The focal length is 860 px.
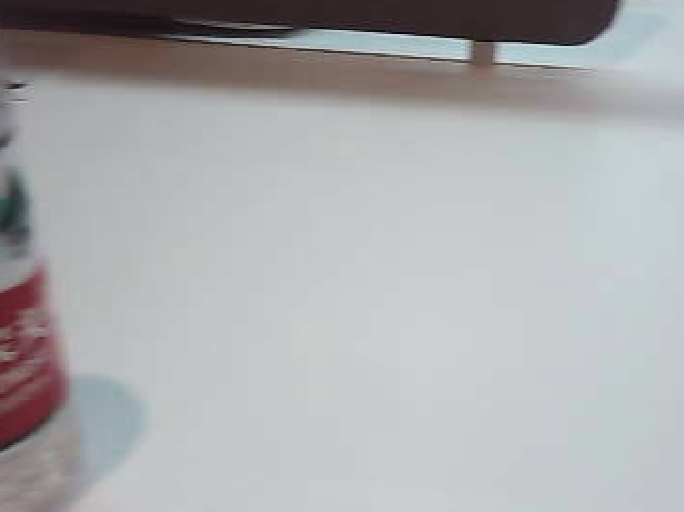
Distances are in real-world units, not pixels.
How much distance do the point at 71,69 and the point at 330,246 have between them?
338mm

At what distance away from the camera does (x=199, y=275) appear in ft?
1.395

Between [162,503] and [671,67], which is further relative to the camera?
[671,67]

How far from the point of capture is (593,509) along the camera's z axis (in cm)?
28.6

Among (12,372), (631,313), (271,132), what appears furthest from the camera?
(271,132)

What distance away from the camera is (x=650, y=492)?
0.959ft

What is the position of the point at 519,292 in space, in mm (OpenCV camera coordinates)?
(85, 17, 408)

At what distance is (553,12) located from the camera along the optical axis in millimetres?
663

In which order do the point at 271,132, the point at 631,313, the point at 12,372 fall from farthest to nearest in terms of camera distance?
1. the point at 271,132
2. the point at 631,313
3. the point at 12,372

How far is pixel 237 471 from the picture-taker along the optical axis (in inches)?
12.16

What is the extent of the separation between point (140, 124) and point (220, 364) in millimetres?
275

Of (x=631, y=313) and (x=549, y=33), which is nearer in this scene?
(x=631, y=313)

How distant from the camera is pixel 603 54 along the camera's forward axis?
729 millimetres

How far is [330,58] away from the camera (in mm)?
719

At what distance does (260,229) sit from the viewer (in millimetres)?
466

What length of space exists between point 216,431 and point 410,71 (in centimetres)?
43.3

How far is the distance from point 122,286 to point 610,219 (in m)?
0.258

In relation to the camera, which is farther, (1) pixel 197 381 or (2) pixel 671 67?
(2) pixel 671 67

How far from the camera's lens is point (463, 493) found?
0.295 metres

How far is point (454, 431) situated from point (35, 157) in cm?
34.3

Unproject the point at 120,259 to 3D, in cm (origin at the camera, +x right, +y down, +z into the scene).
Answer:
(-10.8, 0.2, 43.9)

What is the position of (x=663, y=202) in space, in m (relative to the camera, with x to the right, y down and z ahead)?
(0.186, -0.031, 0.488)

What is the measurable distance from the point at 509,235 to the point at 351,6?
31.0 cm
